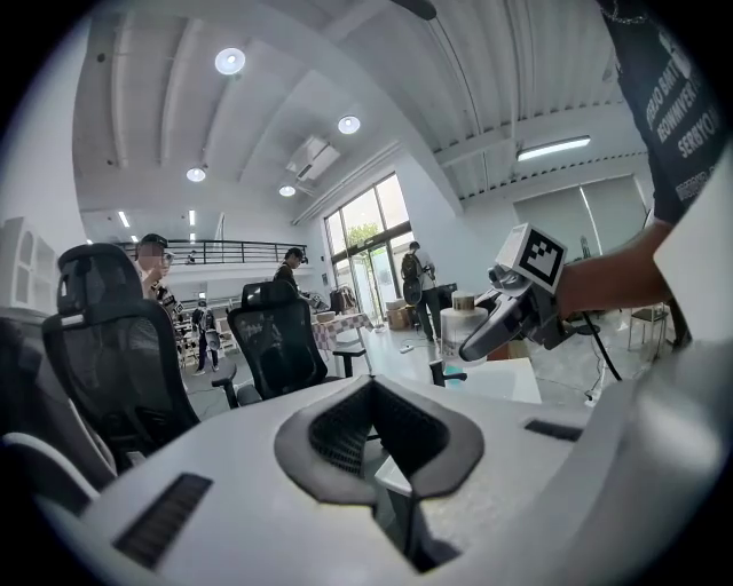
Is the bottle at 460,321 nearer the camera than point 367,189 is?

yes

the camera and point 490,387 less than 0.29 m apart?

no

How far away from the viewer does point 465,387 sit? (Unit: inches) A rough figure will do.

24

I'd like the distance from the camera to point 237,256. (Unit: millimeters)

4899

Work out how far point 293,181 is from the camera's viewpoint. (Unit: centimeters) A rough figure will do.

502

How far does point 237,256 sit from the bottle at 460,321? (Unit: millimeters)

6574

